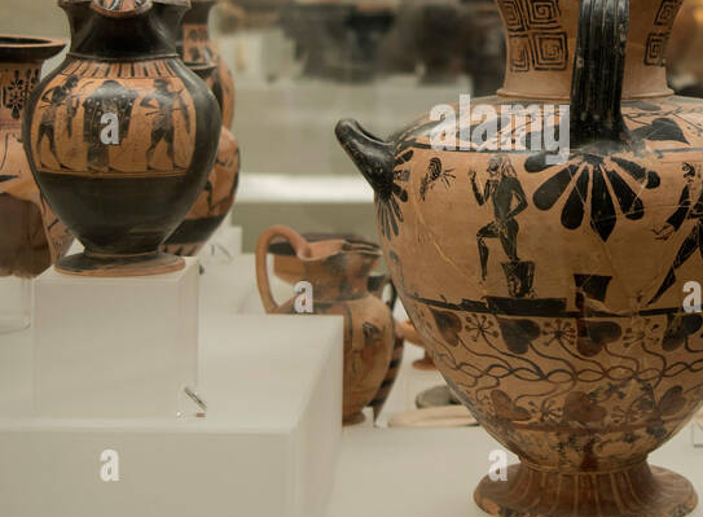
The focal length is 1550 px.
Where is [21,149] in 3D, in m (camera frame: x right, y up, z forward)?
(-0.52, 0.17, 2.49)

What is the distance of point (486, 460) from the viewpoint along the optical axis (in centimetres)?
240

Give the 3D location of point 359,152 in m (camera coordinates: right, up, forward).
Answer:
(0.01, 0.14, 2.02)

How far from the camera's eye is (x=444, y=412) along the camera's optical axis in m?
2.79

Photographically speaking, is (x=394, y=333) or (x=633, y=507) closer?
(x=633, y=507)

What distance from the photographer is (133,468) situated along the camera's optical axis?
1.97 m

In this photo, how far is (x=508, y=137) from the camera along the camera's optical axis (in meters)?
1.88

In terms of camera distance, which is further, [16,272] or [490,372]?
[16,272]

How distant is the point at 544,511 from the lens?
2.10 metres

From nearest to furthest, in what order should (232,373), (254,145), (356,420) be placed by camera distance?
(232,373), (356,420), (254,145)

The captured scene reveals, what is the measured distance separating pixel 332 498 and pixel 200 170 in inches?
20.6

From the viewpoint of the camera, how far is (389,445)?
2.50 meters

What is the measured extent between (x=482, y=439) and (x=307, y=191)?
1.63 metres

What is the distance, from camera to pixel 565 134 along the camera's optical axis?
1852 mm

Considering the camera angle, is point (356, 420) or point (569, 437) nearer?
point (569, 437)

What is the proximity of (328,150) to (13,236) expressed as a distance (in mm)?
1602

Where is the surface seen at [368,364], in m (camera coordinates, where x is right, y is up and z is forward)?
(0.03, -0.18, 2.66)

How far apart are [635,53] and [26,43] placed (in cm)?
100

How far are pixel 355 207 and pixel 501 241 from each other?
2192 mm

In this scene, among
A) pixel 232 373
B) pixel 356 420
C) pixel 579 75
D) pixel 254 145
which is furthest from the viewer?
pixel 254 145

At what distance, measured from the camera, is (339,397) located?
2452 millimetres

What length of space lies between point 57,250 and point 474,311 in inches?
37.0

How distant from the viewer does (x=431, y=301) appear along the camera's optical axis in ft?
6.46
